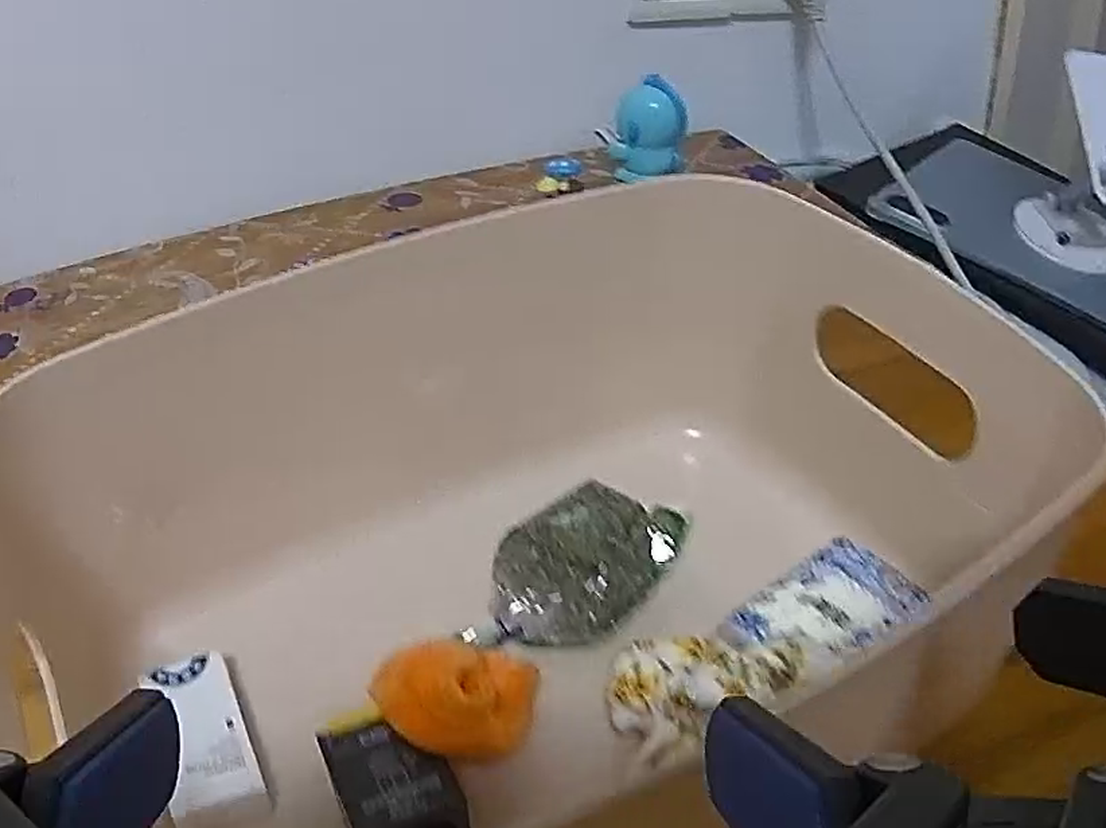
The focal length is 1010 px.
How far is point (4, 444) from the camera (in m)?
0.28
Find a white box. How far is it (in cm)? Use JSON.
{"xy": [213, 765], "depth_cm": 29.3}
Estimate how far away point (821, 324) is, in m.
0.35
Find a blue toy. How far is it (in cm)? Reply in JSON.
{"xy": [647, 131], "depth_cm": 59.4}
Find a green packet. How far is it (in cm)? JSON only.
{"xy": [587, 567], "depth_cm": 33.0}
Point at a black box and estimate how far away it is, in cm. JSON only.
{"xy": [398, 803], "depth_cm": 25.9}
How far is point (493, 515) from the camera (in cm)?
38.3
